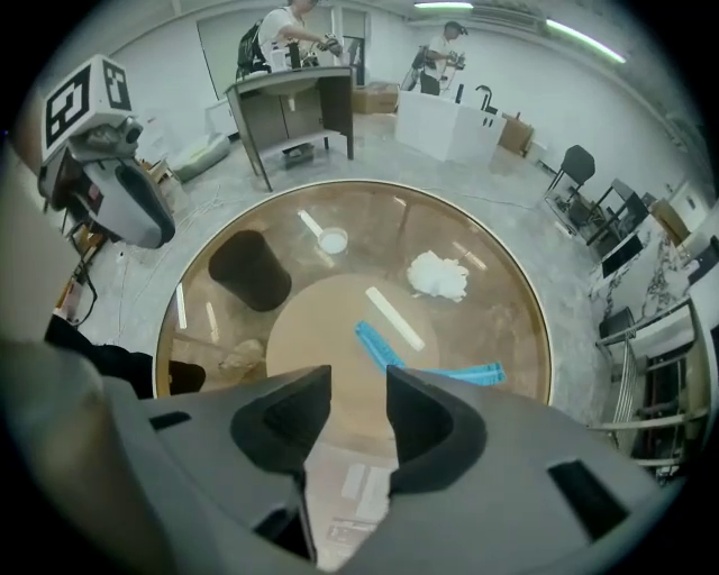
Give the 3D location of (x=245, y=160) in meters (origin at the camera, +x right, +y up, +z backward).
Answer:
(-1.241, 1.363, -1.398)

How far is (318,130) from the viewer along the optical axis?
45.94 inches

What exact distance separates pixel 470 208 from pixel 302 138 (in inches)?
53.90

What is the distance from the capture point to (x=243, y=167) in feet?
4.234

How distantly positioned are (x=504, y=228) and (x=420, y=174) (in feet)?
2.402

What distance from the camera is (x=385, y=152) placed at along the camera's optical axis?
134.1 centimetres

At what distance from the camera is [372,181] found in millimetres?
307

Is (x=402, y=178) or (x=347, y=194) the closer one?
(x=347, y=194)

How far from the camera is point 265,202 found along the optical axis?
28.3cm

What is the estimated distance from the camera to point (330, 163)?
121.9 centimetres

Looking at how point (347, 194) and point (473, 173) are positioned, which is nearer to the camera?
point (347, 194)

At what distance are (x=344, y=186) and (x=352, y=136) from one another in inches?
48.24

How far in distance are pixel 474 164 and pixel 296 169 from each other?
177.4cm

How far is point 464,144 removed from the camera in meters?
1.214

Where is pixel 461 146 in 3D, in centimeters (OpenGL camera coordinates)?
(99.6, 133.8, -121.9)

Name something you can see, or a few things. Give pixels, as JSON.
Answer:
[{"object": "blue strip", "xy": [376, 346]}, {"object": "tissue", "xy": [439, 276]}]

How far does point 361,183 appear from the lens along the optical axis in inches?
12.16

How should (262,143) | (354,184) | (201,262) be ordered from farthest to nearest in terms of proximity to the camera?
1. (262,143)
2. (354,184)
3. (201,262)
